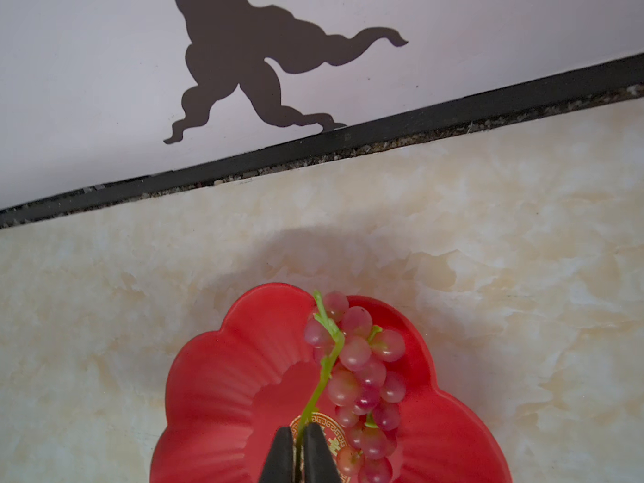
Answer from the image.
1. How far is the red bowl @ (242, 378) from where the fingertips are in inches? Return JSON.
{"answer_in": 7.6}
